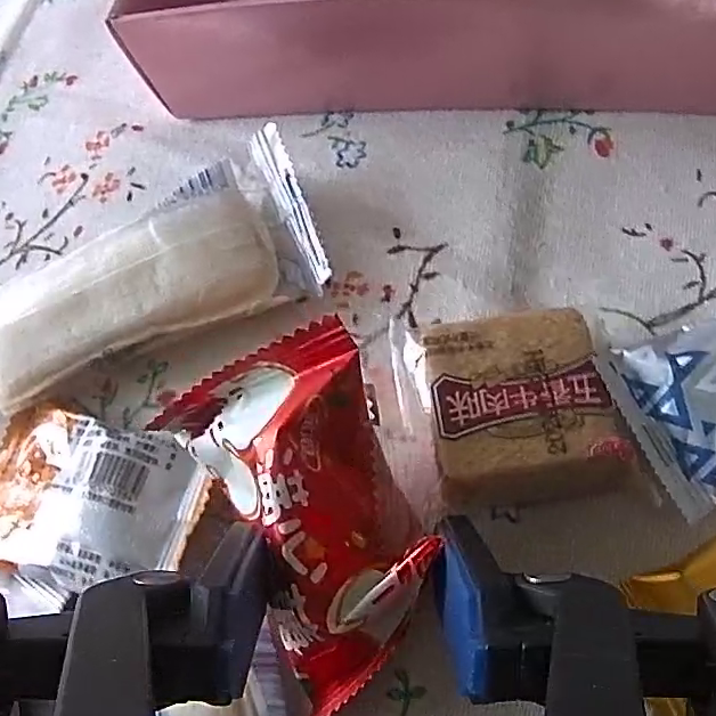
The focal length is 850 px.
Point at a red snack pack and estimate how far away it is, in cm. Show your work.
Position in the image: (282, 425)
Endpoints: (241, 360), (395, 647)
Apparent size = √((395 − 241)² + (647 − 360)²) = 326 px
True size ≈ 5.6 cm
Depth = focal length × true size / apparent size = 850 × 5.6 / 326 = 14.6 cm
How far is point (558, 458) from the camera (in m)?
0.160
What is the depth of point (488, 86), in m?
0.218
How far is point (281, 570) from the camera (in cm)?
12.7
